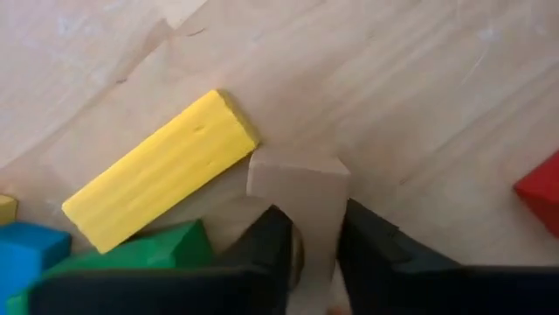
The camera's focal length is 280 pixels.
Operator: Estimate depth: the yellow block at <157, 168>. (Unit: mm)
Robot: 95 millimeters
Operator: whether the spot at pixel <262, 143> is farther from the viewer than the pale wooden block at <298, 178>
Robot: yes
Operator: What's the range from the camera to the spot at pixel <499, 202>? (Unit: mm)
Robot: 112 millimeters
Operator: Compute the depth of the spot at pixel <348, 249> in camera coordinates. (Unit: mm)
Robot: 82 millimeters
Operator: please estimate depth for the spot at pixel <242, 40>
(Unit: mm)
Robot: 101 millimeters
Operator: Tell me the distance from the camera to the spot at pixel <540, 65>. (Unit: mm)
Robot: 100 millimeters
